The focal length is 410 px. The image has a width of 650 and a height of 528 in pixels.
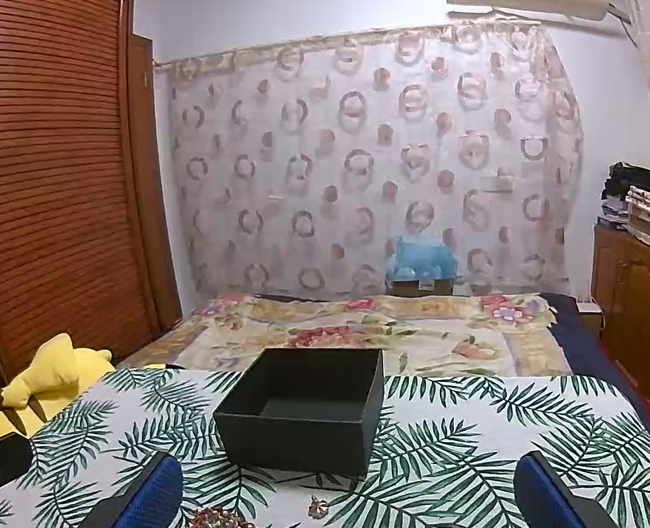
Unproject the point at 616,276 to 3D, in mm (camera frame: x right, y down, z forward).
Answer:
(1439, -6, 1655)

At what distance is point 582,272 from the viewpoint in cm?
198.3

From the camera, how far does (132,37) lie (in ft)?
4.337

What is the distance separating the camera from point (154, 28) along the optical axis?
7.342ft

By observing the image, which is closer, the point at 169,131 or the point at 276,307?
the point at 276,307

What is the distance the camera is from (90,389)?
49.3 centimetres

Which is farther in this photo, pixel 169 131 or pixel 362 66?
pixel 169 131

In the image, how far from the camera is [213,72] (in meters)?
2.217

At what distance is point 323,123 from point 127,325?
145.4cm

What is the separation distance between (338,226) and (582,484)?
2062 mm

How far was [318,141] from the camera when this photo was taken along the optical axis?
2.187m

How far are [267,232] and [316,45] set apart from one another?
1.129m

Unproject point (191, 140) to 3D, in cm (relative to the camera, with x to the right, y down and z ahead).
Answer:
(-81.1, -77.8, 233.0)

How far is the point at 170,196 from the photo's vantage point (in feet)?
8.007

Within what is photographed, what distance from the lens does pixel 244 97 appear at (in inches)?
86.98

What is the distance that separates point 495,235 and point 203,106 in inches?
72.14

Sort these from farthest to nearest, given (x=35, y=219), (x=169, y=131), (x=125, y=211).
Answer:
(x=169, y=131) → (x=125, y=211) → (x=35, y=219)

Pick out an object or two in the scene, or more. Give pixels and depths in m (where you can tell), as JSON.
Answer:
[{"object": "small pendant", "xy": [316, 505], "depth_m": 0.265}, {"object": "floral bed", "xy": [364, 329], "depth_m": 1.349}, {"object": "open black box", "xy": [304, 410]}, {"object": "cloth-covered table", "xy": [485, 494], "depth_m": 0.256}]
